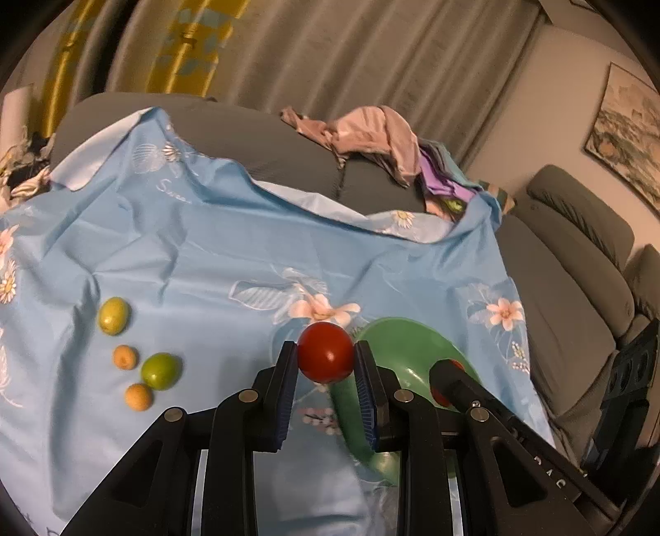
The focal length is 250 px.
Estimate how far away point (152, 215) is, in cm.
35.5
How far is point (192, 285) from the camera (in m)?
0.274
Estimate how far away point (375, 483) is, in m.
0.193
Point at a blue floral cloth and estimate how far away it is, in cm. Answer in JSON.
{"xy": [223, 265], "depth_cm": 35.3}
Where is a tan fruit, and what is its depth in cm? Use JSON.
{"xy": [138, 397], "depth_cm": 16.2}
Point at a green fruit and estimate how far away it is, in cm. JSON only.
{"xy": [161, 371], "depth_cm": 18.9}
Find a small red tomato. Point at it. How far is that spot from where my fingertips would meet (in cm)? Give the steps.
Where the fingertips would meet: at (327, 349), depth ≈ 13.1 cm
Small red tomato: at (324, 345), depth ≈ 11.5 cm
Ahead = object depth − fingertip depth = 11.5 − 13.1 = -1.6 cm
Right of the fingertips ≈ -0.2 cm
Down from the fingertips ≈ -0.6 cm
Straight-line distance = √(ahead² + right² + down²) = √((-1.6)² + (-0.2)² + (-0.6)²) = 1.7 cm
